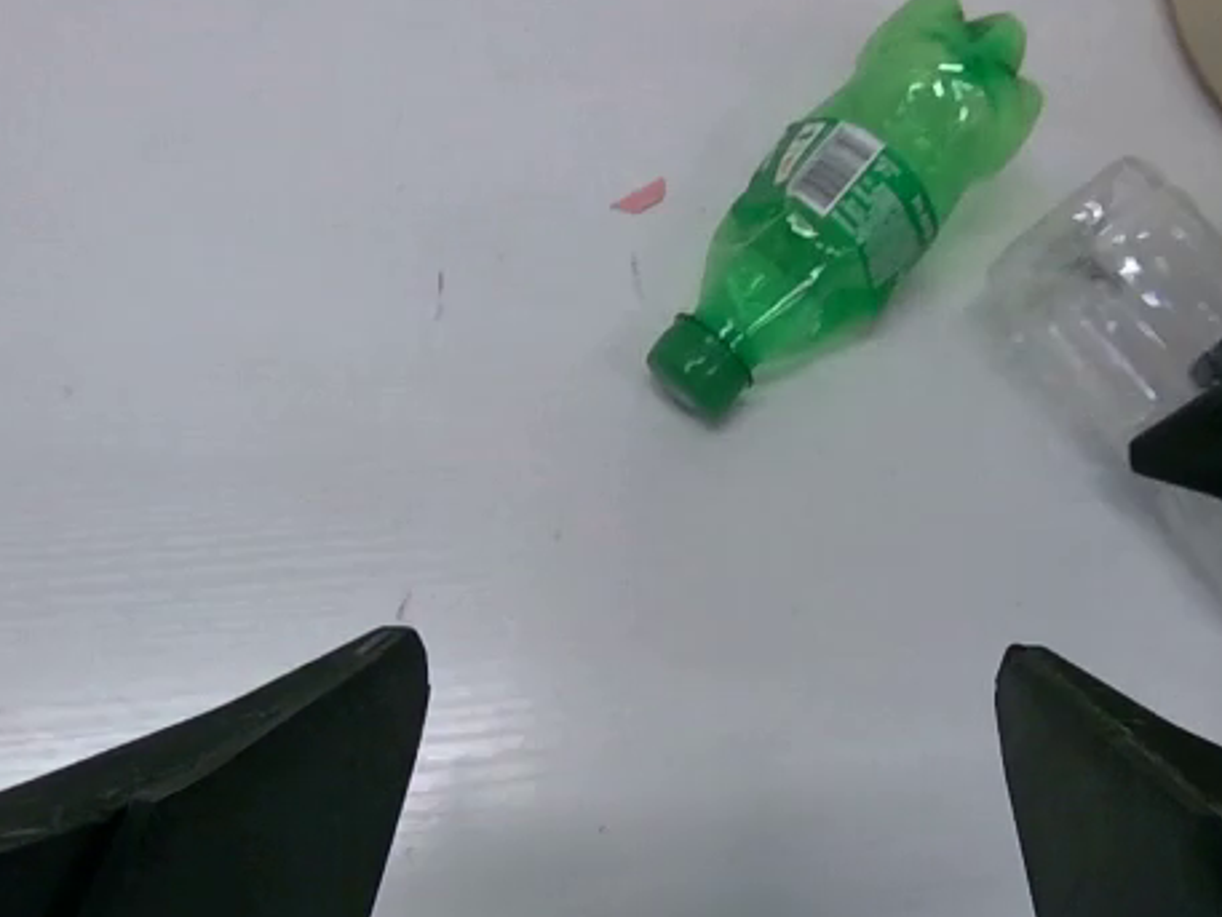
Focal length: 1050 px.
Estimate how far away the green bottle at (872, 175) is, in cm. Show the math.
Real size ≈ 16.6 cm
Edges: (680, 399), (1010, 16)
Apparent size = sqrt((1010 - 680)^2 + (399 - 16)^2) = 506 px
Depth = focal length * real size / apparent size = 1050 * 16.6 / 506 = 34.4 cm
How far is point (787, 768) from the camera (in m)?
0.32
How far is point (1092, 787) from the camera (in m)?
0.11
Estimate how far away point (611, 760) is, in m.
0.31
